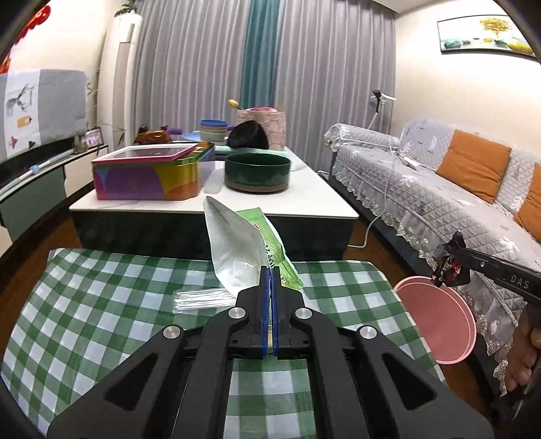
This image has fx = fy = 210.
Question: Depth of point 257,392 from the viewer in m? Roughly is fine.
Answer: 0.17

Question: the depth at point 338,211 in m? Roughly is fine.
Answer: 0.37

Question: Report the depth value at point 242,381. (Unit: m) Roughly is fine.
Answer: 0.18

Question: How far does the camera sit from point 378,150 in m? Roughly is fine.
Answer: 1.53

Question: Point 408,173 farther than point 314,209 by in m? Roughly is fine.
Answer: 0.51

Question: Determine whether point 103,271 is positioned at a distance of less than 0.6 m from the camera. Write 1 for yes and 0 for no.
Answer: 1

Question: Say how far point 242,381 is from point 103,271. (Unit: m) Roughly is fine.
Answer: 0.31

